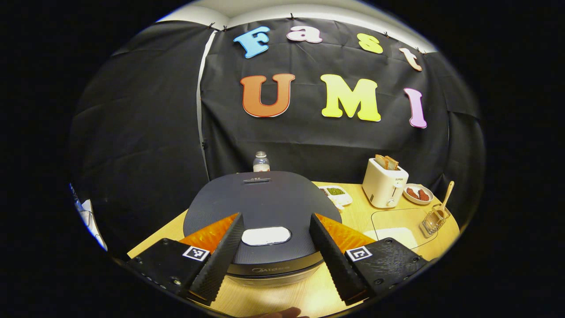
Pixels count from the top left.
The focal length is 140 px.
Q1. For this image, determine the depth of the point at (393, 171). Use cm.
A1. 37.0

Q2. Range to the point at (207, 251), in cm?
A2. 6.3

Q3. How far back from the lens is the point at (298, 154), in cm?
A3. 72.0

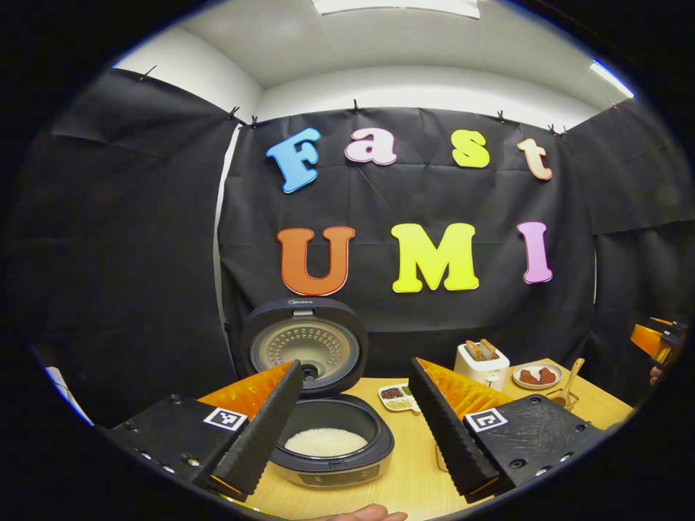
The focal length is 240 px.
Q4. For this image, determine the depth of the point at (394, 219). Use cm.
A4. 83.6

Q5. Range to the point at (493, 202), in cm?
A5. 76.0

Q6. How far back from the lens is the point at (489, 251), in cm?
A6. 75.1

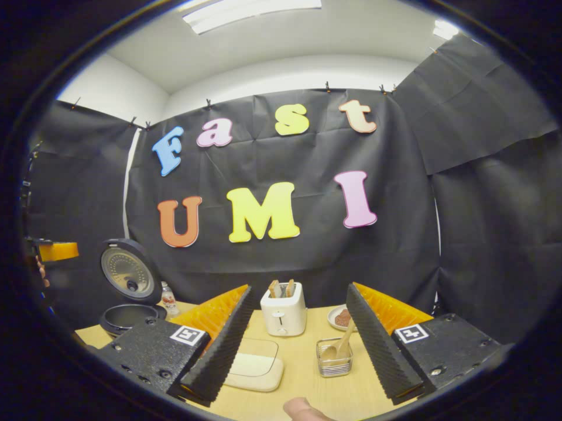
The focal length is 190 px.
Q7. For this image, determine the depth of the point at (324, 227). Use cm.
A7. 86.4

Q8. Range to the point at (134, 192), in cm?
A8. 93.3

Q9. How far back from the lens is the point at (198, 140), in cm?
A9. 101.7

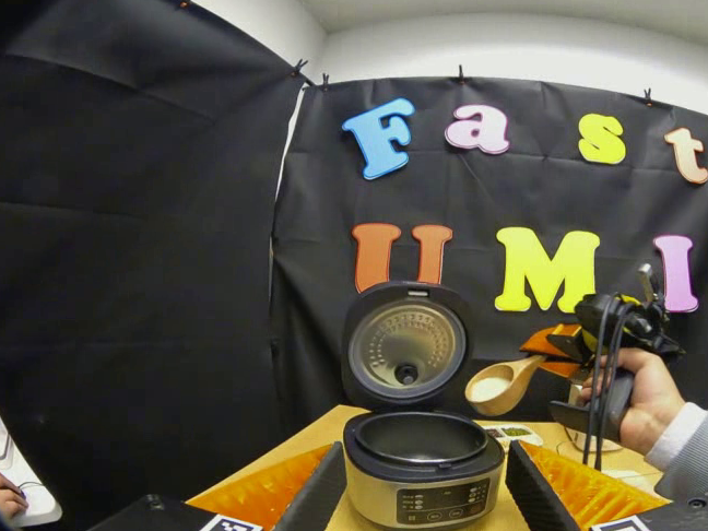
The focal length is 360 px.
Q10. For this image, determine the depth of the point at (229, 137). Use cm.
A10. 95.6

Q11. Range to the point at (468, 162), in cm?
A11. 103.5

Q12. How far back from the lens is the point at (412, 415), in cm?
A12. 50.8

